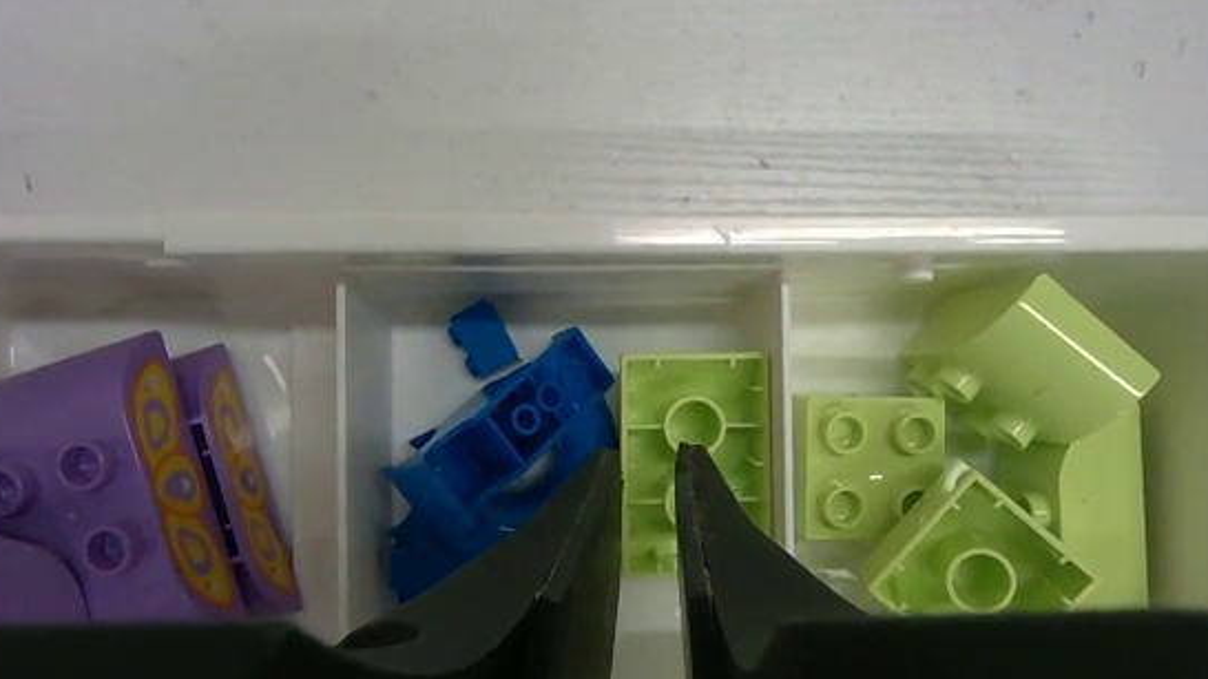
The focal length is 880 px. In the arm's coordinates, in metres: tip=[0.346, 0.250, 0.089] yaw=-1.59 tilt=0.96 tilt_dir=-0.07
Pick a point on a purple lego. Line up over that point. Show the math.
Purple lego: pixel (82, 458)
Spot straight below the gripper: (642, 458)
Gap right in the picture: about -0.106 m
Gap up in the picture: about 0.002 m
Picture right, in the arm's axes = (cos(yaw), sin(yaw)) = (cos(-1.59), sin(-1.59)) = (-0.019, -1.000)
Picture up, in the arm's axes = (-sin(yaw), cos(yaw)) = (1.000, -0.019)
Move = gap right * picture right + gap up * picture up = -0.106 * (-0.019, -1.000) + 0.002 * (1.000, -0.019) = (0.004, 0.106) m
Goal = tip + move = (0.346, 0.250) + (0.004, 0.106) = (0.350, 0.356) m
Length of the move = sqrt(0.004^2 + 0.106^2) = 0.106 m
Lined up already (within 0.02 m)? 0.106 >= 0.02, so no
